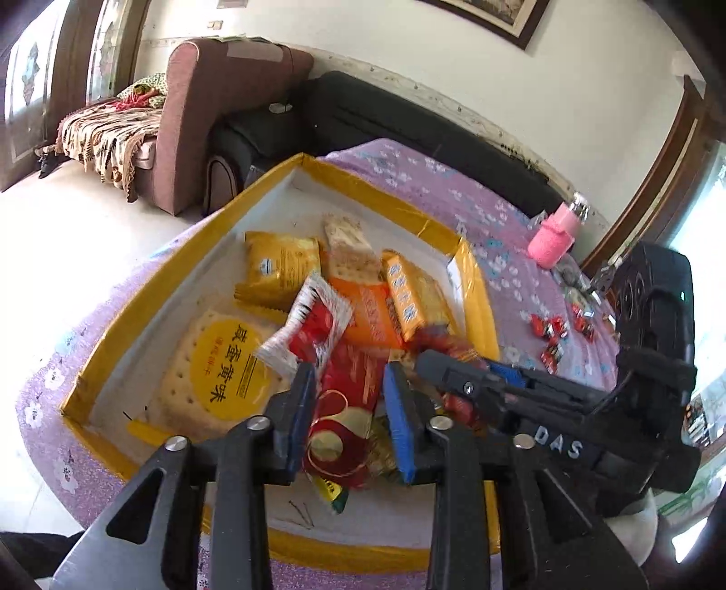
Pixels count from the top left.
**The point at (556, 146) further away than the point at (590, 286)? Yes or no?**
Yes

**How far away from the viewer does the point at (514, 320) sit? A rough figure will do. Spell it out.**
Eleven inches

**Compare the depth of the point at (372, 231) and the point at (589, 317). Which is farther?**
The point at (589, 317)

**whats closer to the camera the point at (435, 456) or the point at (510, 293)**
The point at (435, 456)

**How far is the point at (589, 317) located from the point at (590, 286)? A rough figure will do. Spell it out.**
Four inches

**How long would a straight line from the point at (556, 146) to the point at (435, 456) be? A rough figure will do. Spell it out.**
Sixty-eight inches

